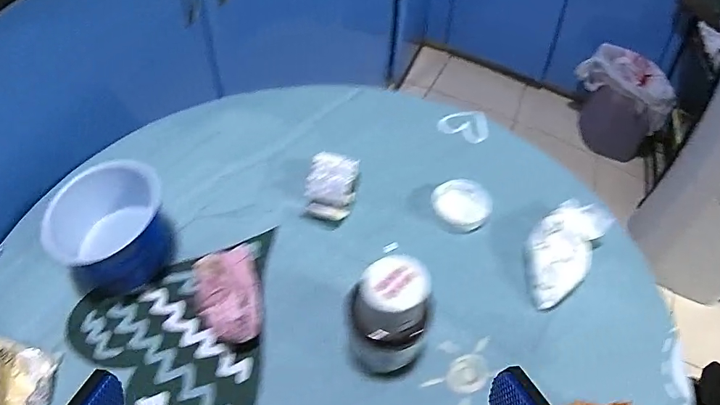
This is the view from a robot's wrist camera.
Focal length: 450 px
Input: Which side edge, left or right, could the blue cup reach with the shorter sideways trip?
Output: Left
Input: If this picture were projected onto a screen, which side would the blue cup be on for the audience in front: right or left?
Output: Left
